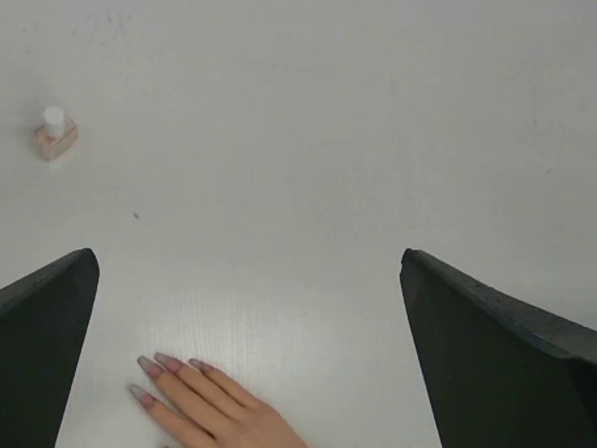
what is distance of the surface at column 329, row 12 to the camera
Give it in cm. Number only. 60.0
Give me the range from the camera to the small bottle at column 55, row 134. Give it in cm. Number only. 41.8
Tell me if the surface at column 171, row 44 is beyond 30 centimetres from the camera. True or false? True.
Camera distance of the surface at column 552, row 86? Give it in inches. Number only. 28.4
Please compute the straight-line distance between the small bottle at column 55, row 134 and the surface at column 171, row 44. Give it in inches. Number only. 6.4
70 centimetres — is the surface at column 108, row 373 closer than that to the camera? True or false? True.
